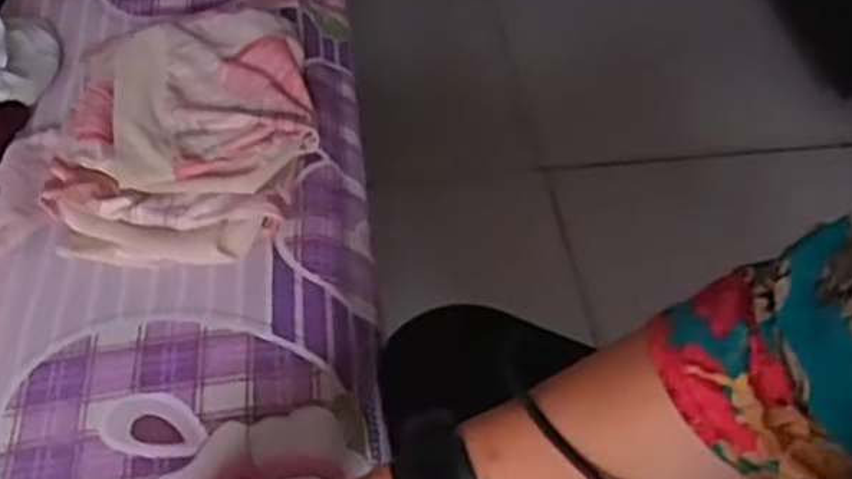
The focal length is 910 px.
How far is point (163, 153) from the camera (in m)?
0.704
